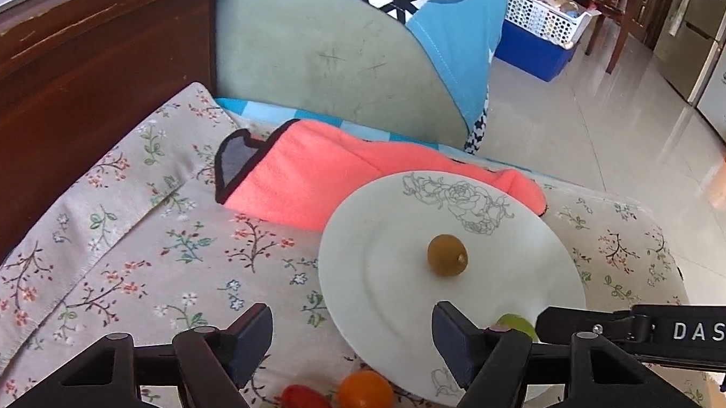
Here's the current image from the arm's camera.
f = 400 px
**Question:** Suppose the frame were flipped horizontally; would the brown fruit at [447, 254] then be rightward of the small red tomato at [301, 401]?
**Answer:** no

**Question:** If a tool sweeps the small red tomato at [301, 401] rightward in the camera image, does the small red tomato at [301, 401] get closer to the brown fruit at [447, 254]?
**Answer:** yes

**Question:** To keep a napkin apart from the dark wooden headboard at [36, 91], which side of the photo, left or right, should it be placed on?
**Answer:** right

